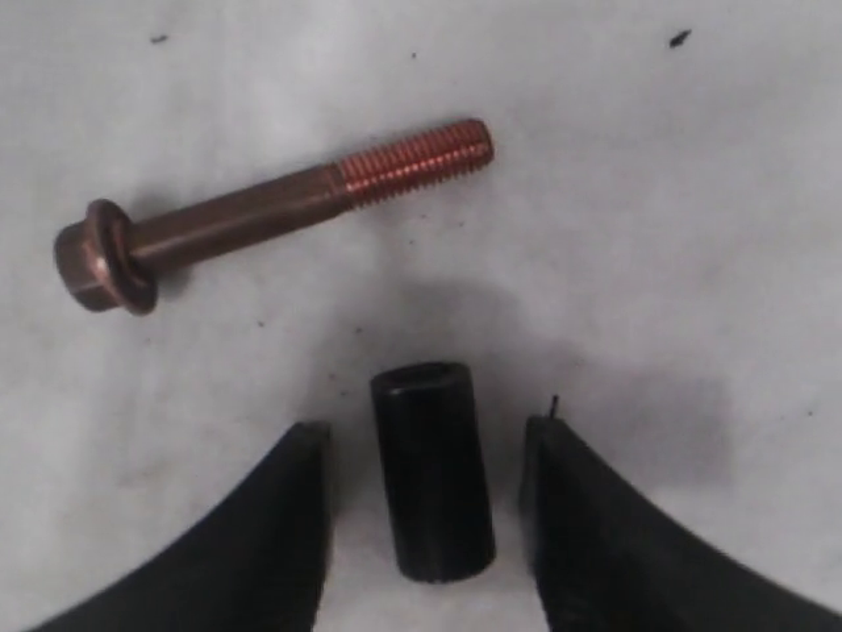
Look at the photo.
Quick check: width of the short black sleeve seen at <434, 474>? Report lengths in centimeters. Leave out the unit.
1.8
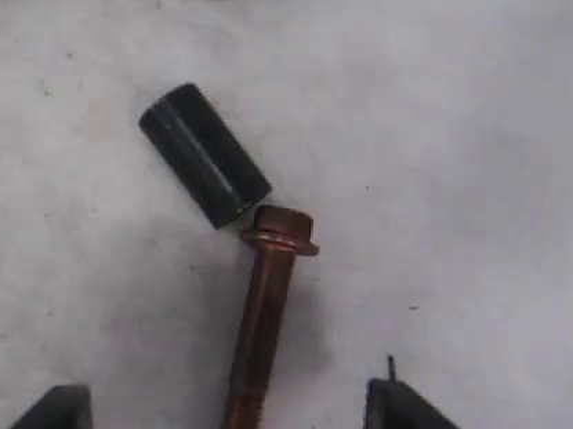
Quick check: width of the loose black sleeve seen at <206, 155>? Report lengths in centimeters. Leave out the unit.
1.7
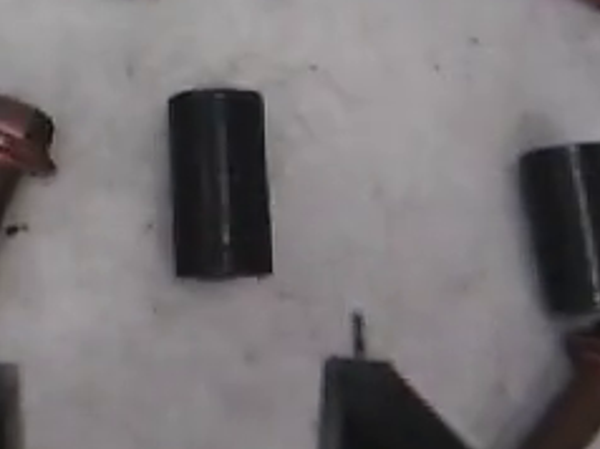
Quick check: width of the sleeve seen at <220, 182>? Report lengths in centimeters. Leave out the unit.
1.7
